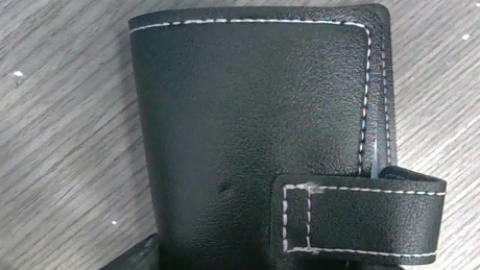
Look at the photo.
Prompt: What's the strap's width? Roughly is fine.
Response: 2 centimetres

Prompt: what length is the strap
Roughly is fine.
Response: 4 centimetres

